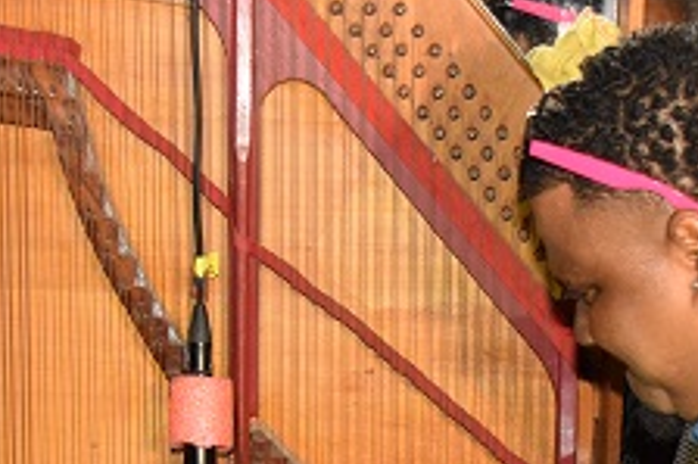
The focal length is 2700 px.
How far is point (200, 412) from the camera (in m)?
2.037
